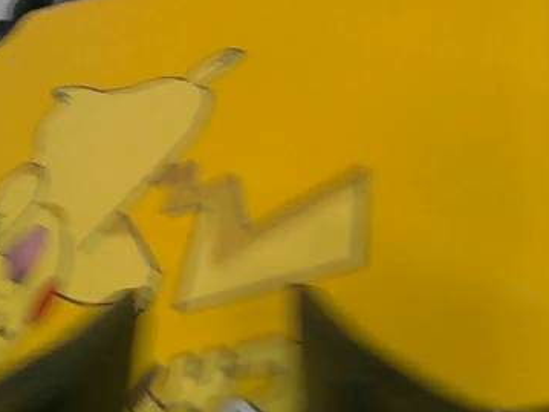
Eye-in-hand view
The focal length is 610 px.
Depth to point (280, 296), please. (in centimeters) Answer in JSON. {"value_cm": 18.7}
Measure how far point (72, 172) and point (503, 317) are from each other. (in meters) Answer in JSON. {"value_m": 0.189}
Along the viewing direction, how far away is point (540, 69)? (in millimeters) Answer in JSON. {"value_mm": 205}
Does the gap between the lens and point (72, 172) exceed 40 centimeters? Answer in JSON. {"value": false}
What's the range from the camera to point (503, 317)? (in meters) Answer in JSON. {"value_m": 0.166}
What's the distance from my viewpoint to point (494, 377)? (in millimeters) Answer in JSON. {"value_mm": 158}
